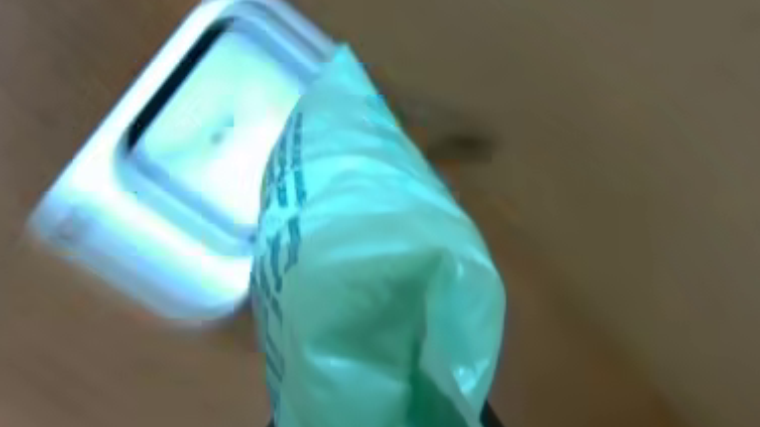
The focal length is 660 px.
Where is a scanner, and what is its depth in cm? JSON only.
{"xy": [176, 168], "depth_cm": 25.7}
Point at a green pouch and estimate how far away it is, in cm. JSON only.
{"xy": [365, 331], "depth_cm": 7.7}
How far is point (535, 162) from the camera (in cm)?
36.4
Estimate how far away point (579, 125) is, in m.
0.33
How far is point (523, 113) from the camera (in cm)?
34.1
